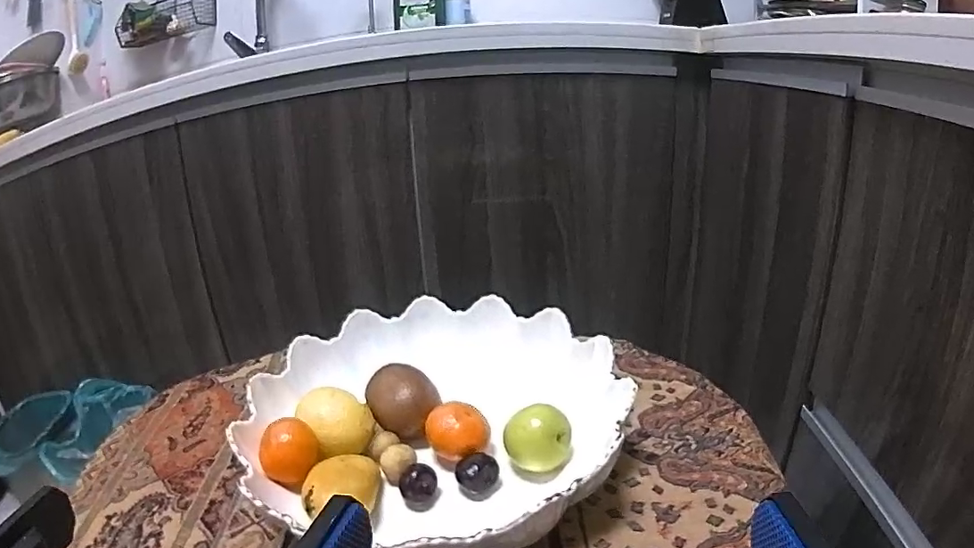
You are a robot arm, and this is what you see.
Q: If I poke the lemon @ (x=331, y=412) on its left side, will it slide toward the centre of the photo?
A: Yes.
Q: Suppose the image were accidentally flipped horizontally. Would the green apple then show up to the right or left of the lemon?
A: Left.
